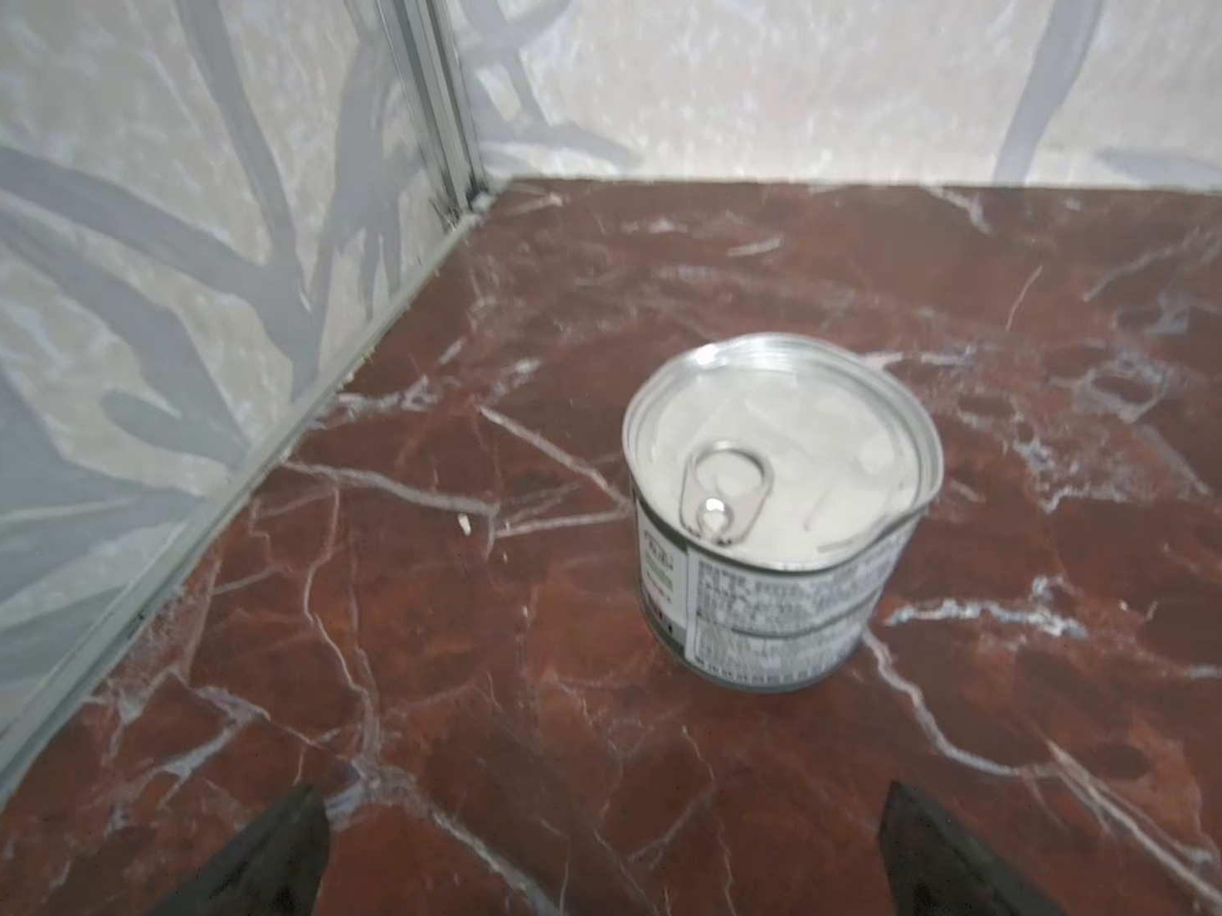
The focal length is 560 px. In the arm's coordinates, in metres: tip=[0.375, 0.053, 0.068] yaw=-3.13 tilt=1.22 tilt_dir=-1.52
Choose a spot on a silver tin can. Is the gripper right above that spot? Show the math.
Silver tin can: pixel (781, 447)
Spot straight below the gripper: (625, 892)
Gap right in the picture ≈ 0.047 m
Gap up in the picture ≈ 0.077 m
Picture right, in the arm's axes = (cos(yaw), sin(yaw)) = (cos(-3.13), sin(-3.13)) = (-1.000, -0.012)
Picture up, in the arm's axes = (-sin(yaw), cos(yaw)) = (0.012, -1.000)
Move = gap right × picture right + gap up × picture up = 0.047 × (-1.000, -0.012) + 0.077 × (0.012, -1.000) = (-0.046, -0.078) m
Goal = tip + move = (0.375, 0.053) + (-0.046, -0.078) = (0.329, -0.025) m
Length of the move = √((-0.046)² + (-0.078)²) = 0.091 m
Lined up (within 0.02 m)? 0.091 ≥ 0.02, so no
